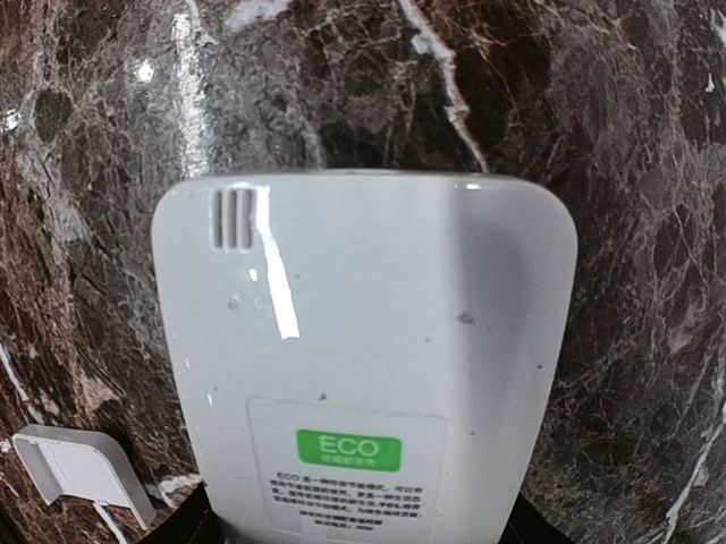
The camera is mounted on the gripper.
Question: How far off is pixel 186,52 from whoever took this picture?
[A] 2.1in
[B] 1.4in
[C] 3.0in
[D] 4.4in
Answer: [C] 3.0in

Question: What's the z-distance of pixel 486,59 from the camera?
[A] 1.4in
[B] 2.9in
Answer: [B] 2.9in

Question: i need the depth for pixel 152,51
[A] 0.9in
[B] 0.5in
[C] 1.6in
[D] 3.0in
Answer: [D] 3.0in

Question: Tell me the distance between pixel 224,414 and pixel 454,137.
[A] 1.3in
[B] 6.2in
[C] 2.8in
Answer: [C] 2.8in

Question: Taking depth into account, what's the distance between pixel 152,51 and pixel 523,449?
[A] 7.7in
[B] 4.7in
Answer: [B] 4.7in

Question: Pixel 455,519 from pixel 186,52, distance?
[A] 8.6in
[B] 2.5in
[C] 4.7in
[D] 15.9in
Answer: [C] 4.7in

